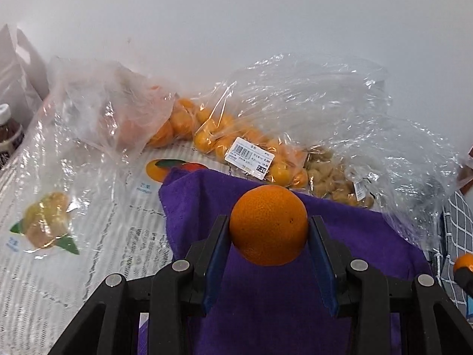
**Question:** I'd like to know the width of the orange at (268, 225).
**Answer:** Approximately 3.9 centimeters.

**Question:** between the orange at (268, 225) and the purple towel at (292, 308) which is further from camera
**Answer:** Looks like the purple towel.

